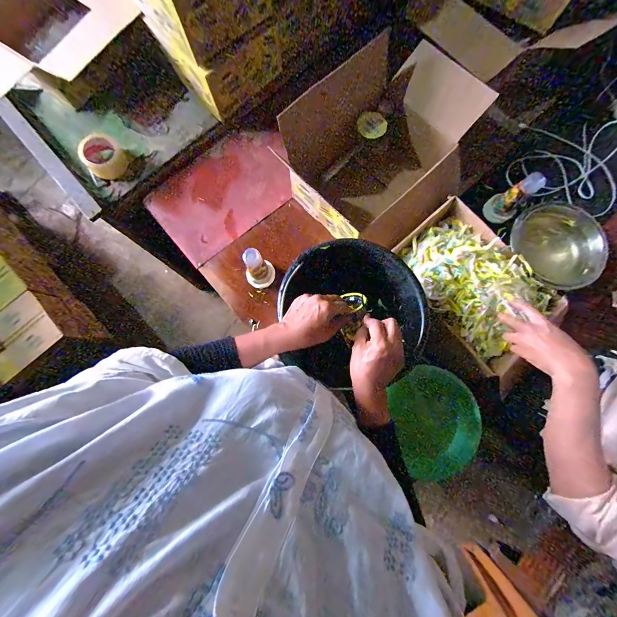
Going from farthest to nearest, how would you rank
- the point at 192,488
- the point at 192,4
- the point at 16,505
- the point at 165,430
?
the point at 192,4 → the point at 165,430 → the point at 192,488 → the point at 16,505

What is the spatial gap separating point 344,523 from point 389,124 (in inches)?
31.77

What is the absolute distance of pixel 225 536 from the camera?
0.172 m

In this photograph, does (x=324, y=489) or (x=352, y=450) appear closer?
(x=324, y=489)

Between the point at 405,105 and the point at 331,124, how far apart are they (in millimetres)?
186

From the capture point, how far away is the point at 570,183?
0.786 m

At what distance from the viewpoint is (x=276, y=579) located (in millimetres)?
171

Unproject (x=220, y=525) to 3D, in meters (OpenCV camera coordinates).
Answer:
(-0.054, 0.132, 0.175)

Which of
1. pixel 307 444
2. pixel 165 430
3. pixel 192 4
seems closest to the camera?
pixel 165 430

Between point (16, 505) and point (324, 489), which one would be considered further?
point (324, 489)

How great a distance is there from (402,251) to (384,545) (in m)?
0.559

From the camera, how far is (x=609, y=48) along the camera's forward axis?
28.61 inches

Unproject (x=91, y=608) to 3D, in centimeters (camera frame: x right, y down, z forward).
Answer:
(-9.8, 13.5, 12.9)

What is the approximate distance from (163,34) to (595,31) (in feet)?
3.484

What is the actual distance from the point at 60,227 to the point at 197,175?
1.178m

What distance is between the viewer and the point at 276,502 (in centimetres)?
20.3

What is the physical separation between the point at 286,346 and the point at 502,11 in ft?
3.231

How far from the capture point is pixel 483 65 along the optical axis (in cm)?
77.2

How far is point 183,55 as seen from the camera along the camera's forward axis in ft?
2.188

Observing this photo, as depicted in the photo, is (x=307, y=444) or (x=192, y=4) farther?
(x=192, y=4)

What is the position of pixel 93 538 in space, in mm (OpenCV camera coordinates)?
(-113, 121, 151)

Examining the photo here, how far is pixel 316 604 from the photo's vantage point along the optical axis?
0.171 m

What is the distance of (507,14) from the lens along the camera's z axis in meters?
0.713
